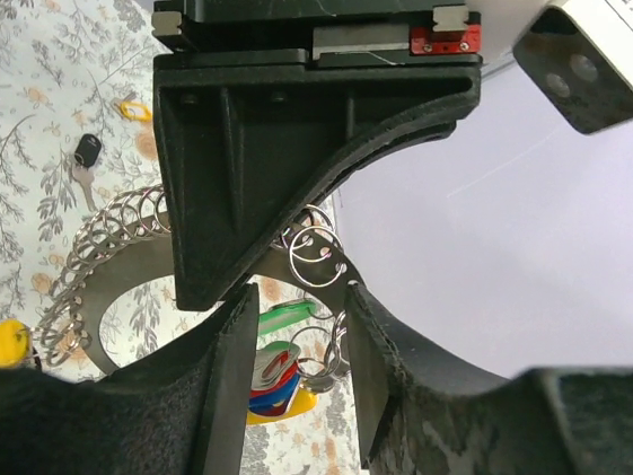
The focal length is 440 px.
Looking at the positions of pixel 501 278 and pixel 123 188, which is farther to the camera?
pixel 501 278

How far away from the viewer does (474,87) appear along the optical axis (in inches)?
4.95

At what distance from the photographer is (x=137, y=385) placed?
66 millimetres

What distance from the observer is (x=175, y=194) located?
0.485 ft

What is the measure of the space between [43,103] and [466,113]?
456mm

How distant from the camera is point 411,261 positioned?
0.848 meters

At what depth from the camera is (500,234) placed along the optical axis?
771 mm

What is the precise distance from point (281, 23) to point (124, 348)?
15.09 inches

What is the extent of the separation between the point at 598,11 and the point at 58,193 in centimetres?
44.2

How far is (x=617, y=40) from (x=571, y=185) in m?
0.698

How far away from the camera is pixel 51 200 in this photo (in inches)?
16.11

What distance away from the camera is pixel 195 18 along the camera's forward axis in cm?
12.5

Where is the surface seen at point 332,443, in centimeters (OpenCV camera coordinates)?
(2.3, 30.7, 65.5)

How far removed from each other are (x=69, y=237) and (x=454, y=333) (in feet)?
1.979

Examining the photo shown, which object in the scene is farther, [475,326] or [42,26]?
[475,326]

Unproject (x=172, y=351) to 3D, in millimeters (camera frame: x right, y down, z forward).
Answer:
(-29, 23, 88)

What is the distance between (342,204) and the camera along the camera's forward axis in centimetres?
99.1

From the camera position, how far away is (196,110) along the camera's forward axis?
0.472ft

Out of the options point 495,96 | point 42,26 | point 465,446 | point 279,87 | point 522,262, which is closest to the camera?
point 465,446

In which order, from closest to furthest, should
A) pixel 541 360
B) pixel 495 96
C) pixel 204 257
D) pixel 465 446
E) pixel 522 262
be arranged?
pixel 465 446 < pixel 204 257 < pixel 541 360 < pixel 522 262 < pixel 495 96

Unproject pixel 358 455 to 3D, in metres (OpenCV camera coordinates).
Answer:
(0.066, 0.348, 0.705)

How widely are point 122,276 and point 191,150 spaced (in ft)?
0.217

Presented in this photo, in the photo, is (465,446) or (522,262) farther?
(522,262)
